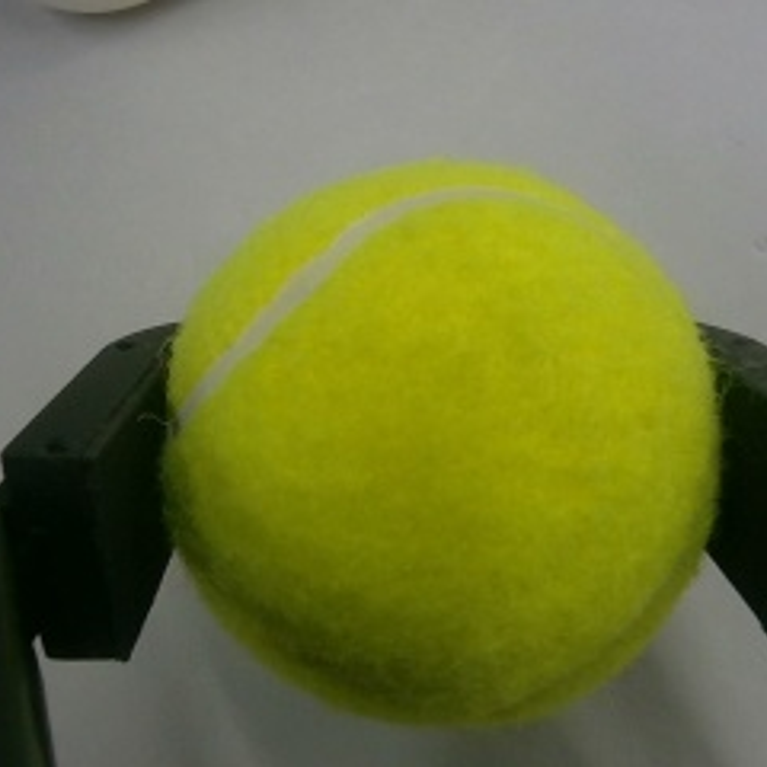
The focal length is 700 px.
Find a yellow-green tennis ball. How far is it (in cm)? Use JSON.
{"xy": [439, 449], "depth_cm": 7.0}
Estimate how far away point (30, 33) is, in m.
0.175
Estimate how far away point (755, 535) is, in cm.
8.2
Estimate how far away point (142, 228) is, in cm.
15.2
